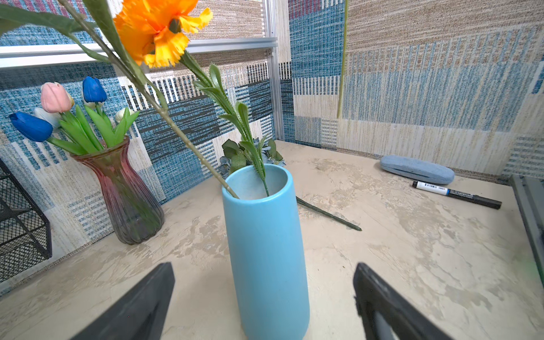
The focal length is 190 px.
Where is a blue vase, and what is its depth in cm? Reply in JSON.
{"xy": [266, 250], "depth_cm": 17.3}
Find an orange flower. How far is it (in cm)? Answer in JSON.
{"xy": [159, 29], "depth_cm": 13.0}
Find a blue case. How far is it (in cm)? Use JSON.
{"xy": [416, 169], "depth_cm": 49.7}
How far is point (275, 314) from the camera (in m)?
0.207
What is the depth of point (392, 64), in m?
0.552
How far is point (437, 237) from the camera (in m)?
0.355
